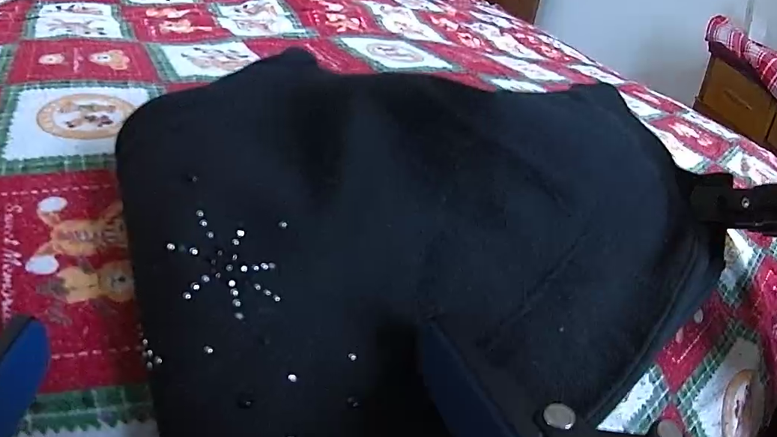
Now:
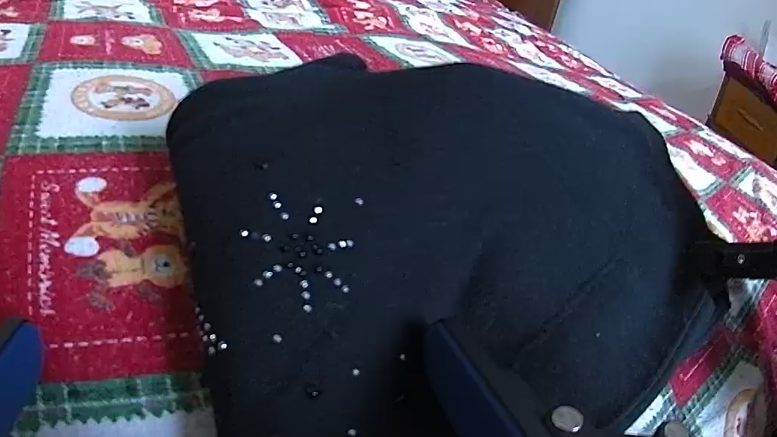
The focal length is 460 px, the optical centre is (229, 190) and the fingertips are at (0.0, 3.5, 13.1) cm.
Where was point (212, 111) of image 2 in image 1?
[151, 126]
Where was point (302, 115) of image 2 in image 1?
[238, 126]
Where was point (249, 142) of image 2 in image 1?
[183, 155]
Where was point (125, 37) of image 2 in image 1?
[93, 54]
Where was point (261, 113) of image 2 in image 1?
[197, 126]
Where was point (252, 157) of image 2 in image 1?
[184, 170]
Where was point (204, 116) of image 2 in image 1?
[144, 132]
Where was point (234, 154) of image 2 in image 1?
[168, 168]
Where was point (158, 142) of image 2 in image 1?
[119, 158]
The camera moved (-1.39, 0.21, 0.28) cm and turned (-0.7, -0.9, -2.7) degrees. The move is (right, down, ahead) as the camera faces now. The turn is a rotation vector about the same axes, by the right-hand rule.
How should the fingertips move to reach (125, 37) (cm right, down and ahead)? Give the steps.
In image 1: (93, 54)
Lens distortion: too large to triangulate
Depth by eye ~ 30.4 cm
Right of the camera ~ -7.3 cm
Down from the camera ~ -10.7 cm
From the fingertips = (right, down, depth) - fingertips = (-7.3, -10.7, 30.4) - (0.0, 3.5, 13.1) = (-7.3, -14.2, 17.3) cm
Between the fingers? no
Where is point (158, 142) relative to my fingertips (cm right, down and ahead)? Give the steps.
In image 1: (119, 158)
Lens distortion: small
With the camera's turn undone = (119, 158) rotated by (0.7, 0.9, 2.7) degrees = (128, 148)
Parallax in x = 128 - 158 = -30 px
Pixels from centre = 128 - 229 = -101 px
Depth = (focal length * move right - pixels from centre * move ahead) / parallax = (460 * (-1.39) - (-101) * 0.28) / (-30) = (-639.4 - (-28.28)) / (-30) = -611.12 / (-30) = 20.4 cm
Right of the camera = (x - centre x) * depth / focal length = (158 - 229) * 20.4 / 460 = -3.1 cm
Down from the camera = (y - centre y) * depth / focal length = (142 - 190) * 20.4 / 460 = -2.1 cm
From the fingertips = (right, down, depth) - fingertips = (-3.1, -2.1, 20.4) - (0.0, 3.5, 13.1) = (-3.1, -5.6, 7.3) cm
Between the fingers? no
